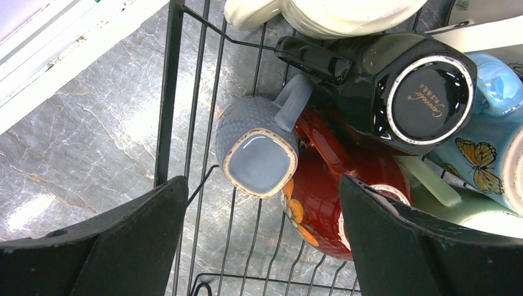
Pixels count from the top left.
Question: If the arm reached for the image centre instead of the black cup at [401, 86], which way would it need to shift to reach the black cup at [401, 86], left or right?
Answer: right

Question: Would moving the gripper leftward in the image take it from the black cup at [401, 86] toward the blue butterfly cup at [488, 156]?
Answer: no

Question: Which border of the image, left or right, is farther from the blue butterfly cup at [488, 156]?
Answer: left

